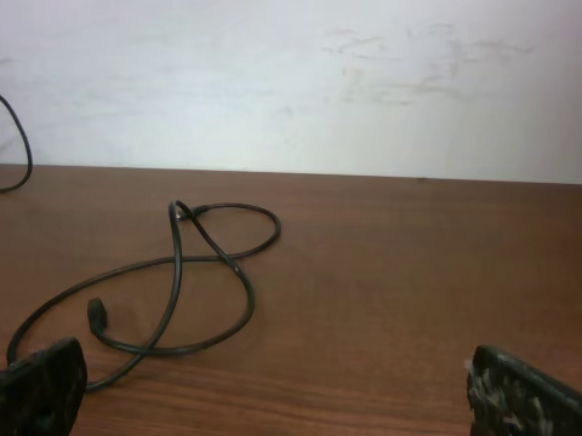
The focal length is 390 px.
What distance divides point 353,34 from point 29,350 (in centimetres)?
50.8

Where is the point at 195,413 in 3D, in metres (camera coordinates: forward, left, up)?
(0.268, 0.066, -0.135)

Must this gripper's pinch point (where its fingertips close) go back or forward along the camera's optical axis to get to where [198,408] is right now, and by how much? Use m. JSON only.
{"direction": "forward", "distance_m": 0.177}

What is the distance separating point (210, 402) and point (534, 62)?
556mm

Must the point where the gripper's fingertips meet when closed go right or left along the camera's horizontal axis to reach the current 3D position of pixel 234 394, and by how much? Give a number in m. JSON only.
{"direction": "left", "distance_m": 0.038}

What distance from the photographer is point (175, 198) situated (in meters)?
0.554

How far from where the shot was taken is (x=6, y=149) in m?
0.676

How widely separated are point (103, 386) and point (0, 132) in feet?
1.937

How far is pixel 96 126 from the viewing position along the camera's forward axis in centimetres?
63.5

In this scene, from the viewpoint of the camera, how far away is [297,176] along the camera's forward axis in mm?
621

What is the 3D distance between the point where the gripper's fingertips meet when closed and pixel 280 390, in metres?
0.210

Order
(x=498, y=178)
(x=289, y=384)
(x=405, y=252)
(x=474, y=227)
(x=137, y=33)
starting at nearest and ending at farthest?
(x=289, y=384) → (x=405, y=252) → (x=474, y=227) → (x=137, y=33) → (x=498, y=178)

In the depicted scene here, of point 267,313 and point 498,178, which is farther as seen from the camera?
point 498,178

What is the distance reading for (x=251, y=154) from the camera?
624mm

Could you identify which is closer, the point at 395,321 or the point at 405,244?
the point at 395,321

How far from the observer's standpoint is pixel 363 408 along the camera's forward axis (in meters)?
0.272

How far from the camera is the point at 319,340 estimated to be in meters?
0.326

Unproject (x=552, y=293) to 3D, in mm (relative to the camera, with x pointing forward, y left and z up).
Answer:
(377, -248, -72)

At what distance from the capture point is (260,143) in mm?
614

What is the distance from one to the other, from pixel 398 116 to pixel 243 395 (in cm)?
44.1

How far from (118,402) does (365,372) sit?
181 mm

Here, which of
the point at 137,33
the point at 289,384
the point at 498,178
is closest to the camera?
the point at 289,384

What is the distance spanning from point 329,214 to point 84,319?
11.86 inches

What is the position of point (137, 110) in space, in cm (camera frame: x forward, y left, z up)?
(61.3, 24.2, 16.9)

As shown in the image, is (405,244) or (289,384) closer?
(289,384)

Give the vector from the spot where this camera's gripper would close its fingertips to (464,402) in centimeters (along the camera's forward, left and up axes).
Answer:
(18.2, -12.4, -9.4)

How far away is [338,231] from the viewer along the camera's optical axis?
474mm
